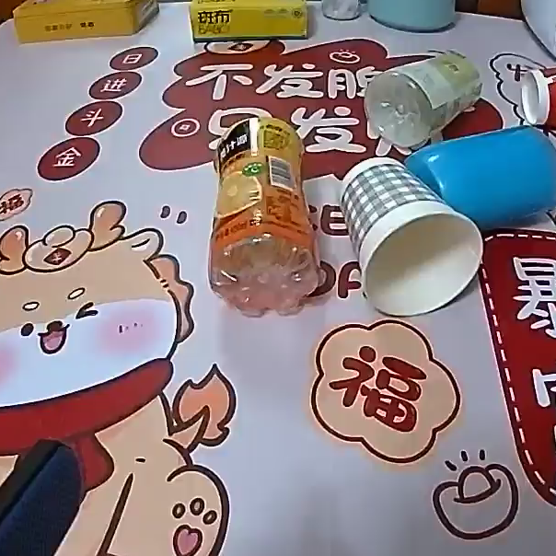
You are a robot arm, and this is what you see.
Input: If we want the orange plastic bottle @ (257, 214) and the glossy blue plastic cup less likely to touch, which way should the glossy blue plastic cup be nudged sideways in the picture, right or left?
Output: right
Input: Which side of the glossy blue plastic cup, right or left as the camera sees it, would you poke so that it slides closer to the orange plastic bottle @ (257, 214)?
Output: right
